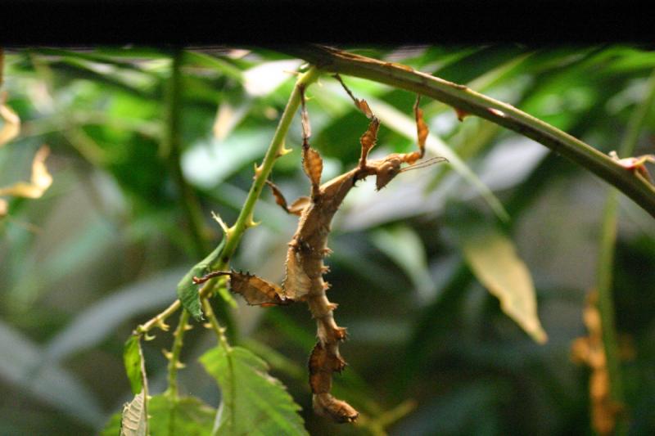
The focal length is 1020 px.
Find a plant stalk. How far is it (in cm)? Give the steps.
Location: (249, 200)
Opposite edges: (146, 333), (318, 70)
Apparent span = √((318 - 146)² + (333 - 70)²) = 314 px
Actual span ≈ 9.9 cm
Depth = focal length × actual span / apparent span = 1020 × 9.9 / 314 = 32.2 cm
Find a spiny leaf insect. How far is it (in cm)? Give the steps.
Location: (318, 249)
Opposite edges: (316, 411), (360, 100)
Apparent span = √((360 - 316)² + (411 - 100)²) = 314 px
Actual span ≈ 10.8 cm
Depth = focal length × actual span / apparent span = 1020 × 10.8 / 314 = 35.1 cm
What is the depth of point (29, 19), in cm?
25.8
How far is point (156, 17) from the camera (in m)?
0.259
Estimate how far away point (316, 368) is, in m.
0.357
